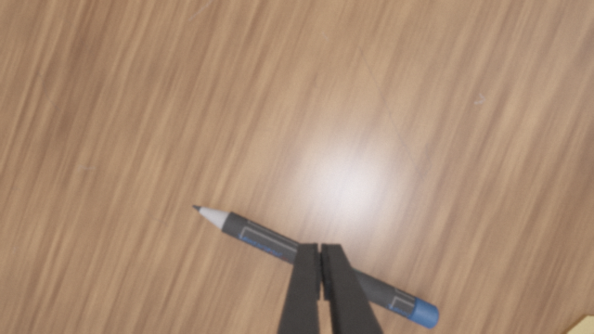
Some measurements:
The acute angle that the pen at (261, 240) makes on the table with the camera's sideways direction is 24 deg.
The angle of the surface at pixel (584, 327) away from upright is 90 deg.
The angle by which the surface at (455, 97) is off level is 0 deg.
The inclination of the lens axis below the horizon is 86 deg.
